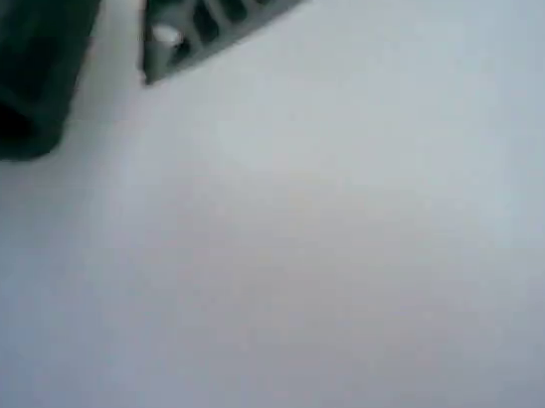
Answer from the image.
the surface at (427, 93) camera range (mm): 140
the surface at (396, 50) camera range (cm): 13.6
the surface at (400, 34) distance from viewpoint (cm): 13.4
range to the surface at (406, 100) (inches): 5.6
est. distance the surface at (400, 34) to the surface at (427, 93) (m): 0.020
